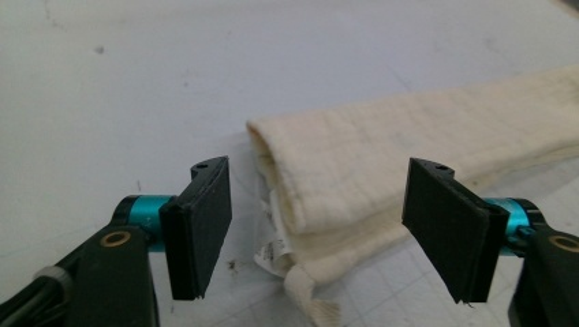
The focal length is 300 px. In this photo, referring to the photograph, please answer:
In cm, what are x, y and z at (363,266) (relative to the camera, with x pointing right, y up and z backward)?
(3.4, -4.8, -13.7)

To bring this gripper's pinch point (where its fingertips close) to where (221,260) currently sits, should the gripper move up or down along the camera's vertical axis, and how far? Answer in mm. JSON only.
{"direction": "down", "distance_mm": 34}

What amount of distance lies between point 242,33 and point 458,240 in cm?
20.1

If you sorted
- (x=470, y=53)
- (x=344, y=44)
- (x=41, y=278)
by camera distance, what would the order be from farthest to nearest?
(x=470, y=53) > (x=344, y=44) > (x=41, y=278)

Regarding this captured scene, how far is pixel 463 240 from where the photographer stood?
73mm

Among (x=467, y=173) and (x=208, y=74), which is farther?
(x=208, y=74)

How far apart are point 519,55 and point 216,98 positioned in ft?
0.964

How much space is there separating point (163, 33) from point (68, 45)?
0.056 meters

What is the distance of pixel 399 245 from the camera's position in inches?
5.74

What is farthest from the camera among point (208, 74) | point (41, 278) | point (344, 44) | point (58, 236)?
point (344, 44)

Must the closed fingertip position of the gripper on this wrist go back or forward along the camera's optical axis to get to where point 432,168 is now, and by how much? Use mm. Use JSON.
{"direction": "back", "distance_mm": 21}

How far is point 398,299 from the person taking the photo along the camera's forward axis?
0.131 metres

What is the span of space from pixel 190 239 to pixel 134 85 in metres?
0.138

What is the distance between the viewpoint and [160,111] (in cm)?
16.5

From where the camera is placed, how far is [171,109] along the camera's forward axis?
16.7 cm

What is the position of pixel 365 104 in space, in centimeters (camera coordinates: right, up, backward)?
(4.4, 3.5, -17.3)

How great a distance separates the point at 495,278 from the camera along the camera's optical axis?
0.145 meters

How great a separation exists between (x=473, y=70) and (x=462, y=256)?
0.235m

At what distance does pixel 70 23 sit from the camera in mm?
191

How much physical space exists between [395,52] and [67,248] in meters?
0.250

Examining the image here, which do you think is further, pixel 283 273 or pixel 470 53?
pixel 470 53

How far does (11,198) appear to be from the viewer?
0.408ft

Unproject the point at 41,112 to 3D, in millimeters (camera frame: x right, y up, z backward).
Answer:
(-127, 26, -150)

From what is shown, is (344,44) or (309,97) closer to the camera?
(309,97)

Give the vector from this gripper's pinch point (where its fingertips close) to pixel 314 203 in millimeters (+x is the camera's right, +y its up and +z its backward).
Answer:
(1, -9, -9)

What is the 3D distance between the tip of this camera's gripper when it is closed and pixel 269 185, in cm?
3.2

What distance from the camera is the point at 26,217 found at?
0.398 ft
